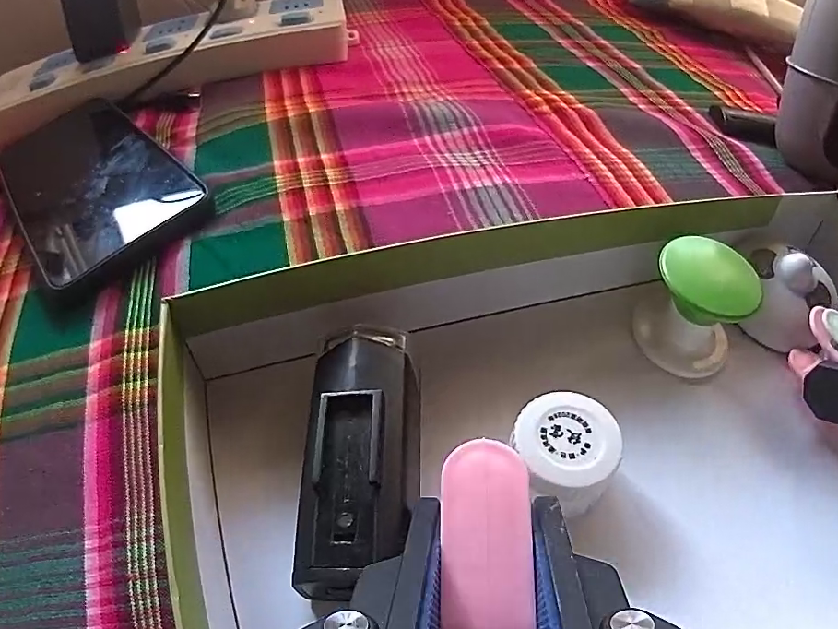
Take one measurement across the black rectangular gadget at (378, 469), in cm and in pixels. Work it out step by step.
Physical size ≈ 2.6 cm
Opposite edges: (303, 462), (419, 474)
Apparent size = √((419 - 303)² + (474 - 462)²) = 117 px
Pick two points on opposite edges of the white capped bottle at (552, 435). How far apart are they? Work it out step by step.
Physical size ≈ 2.7 cm
Opposite edges: (520, 410), (611, 481)
Apparent size = √((611 - 520)² + (481 - 410)²) = 115 px
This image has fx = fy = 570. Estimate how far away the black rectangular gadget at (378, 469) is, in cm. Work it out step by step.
Depth = focal length × physical size / apparent size = 570 × 2.6 / 117 = 12.7 cm
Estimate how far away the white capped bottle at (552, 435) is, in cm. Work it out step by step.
Depth = focal length × physical size / apparent size = 570 × 2.7 / 115 = 13.4 cm
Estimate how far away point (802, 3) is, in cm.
48.9
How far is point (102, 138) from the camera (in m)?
0.215
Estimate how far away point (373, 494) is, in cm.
11.8
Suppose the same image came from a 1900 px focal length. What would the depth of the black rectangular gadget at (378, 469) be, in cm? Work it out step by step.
Depth = focal length × physical size / apparent size = 1900 × 2.6 / 117 = 42.2 cm
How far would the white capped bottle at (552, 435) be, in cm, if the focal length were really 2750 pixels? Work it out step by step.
Depth = focal length × physical size / apparent size = 2750 × 2.7 / 115 = 64.6 cm
